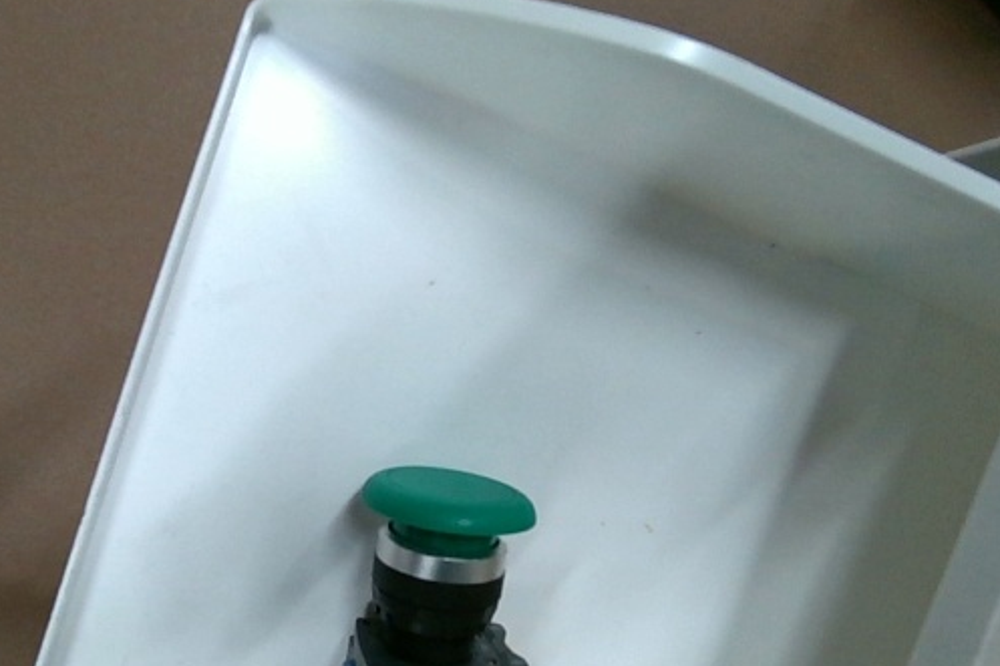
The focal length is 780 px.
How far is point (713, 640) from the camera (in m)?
0.197
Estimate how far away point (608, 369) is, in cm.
18.3
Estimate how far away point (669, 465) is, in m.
0.189
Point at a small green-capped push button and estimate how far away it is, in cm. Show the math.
Pixel: (447, 512)
Endpoints: (363, 496), (527, 529)
Size in pixels = √((527 − 363)² + (529 − 496)²) = 167 px
True size ≈ 3.4 cm
Distance = focal length × true size ÷ size in pixels = 780 × 3.4 ÷ 167 = 15.9 cm
